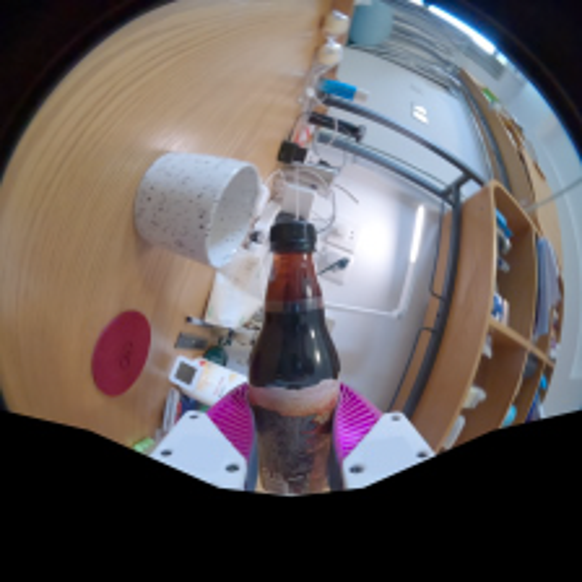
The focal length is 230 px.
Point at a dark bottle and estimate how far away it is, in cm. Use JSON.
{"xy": [294, 367], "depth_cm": 9.7}
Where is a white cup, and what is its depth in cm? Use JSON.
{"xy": [196, 206], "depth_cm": 11.5}
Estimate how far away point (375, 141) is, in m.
0.671
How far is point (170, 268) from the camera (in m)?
0.207
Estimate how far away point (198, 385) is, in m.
0.321
